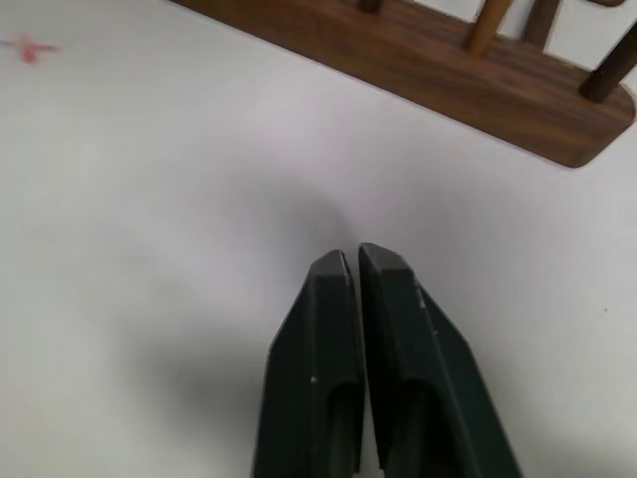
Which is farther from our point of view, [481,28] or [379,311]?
[481,28]

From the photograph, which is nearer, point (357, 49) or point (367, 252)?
point (367, 252)

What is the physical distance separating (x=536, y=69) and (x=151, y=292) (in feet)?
0.418

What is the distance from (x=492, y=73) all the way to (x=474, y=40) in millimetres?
11

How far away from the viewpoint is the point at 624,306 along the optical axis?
10.2cm

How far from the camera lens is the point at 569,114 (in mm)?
114

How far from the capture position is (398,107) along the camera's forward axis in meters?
0.127

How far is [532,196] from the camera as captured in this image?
116 millimetres

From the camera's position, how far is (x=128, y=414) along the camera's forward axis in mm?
84

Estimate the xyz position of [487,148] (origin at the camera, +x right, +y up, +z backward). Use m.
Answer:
(0.055, 0.028, -0.124)

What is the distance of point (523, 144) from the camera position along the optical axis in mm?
124

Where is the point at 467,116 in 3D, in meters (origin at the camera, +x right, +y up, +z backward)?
(0.049, 0.039, -0.125)

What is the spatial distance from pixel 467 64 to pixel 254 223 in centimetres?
7.9

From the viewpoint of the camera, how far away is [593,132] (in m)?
0.115

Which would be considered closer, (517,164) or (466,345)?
(466,345)

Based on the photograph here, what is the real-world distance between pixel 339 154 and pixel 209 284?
0.053 m

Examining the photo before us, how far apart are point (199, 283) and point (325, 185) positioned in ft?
0.144

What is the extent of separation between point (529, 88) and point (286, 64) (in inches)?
3.05

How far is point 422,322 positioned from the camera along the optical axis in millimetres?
66

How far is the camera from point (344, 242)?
0.106 metres

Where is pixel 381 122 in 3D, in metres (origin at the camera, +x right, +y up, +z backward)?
(0.022, 0.037, -0.124)
